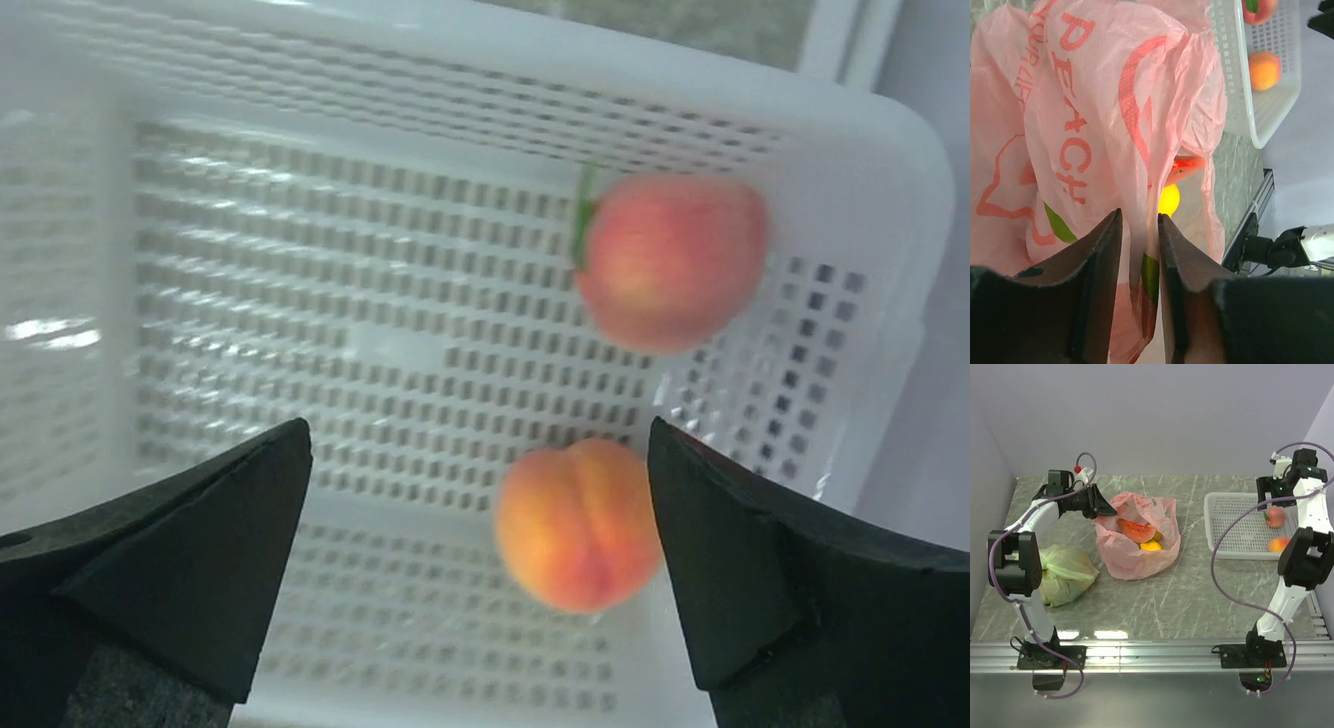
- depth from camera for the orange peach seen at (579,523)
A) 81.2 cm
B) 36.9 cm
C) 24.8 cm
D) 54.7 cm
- C)
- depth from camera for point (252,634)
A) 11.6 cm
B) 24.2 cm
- A)
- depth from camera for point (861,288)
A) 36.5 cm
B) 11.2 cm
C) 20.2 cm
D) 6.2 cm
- C)
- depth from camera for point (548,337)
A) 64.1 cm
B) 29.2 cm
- B)
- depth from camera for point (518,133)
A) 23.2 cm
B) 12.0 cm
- A)
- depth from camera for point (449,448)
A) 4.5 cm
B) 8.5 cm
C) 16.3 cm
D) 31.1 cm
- D)
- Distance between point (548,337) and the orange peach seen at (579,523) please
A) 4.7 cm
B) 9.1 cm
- B)
